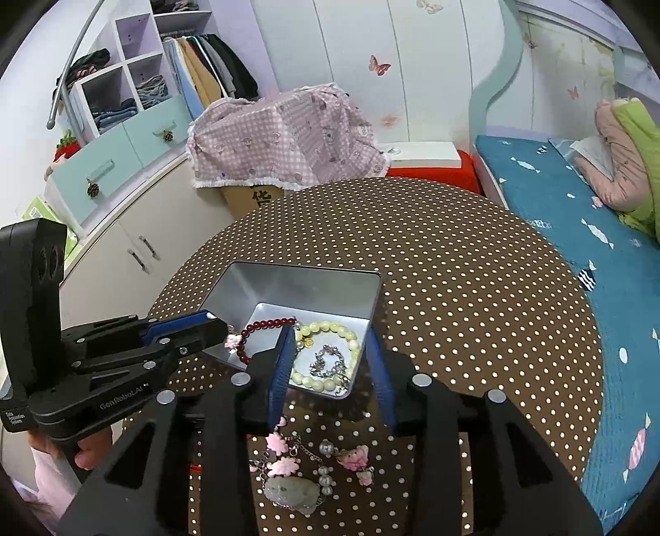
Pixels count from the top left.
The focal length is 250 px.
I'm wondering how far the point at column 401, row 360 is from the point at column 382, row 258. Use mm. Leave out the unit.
202
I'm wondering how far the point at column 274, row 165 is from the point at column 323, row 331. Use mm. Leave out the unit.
835
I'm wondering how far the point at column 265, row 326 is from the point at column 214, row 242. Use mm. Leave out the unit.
227
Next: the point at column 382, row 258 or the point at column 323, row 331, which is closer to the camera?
point at column 323, row 331
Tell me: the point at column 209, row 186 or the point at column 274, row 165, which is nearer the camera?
point at column 274, row 165
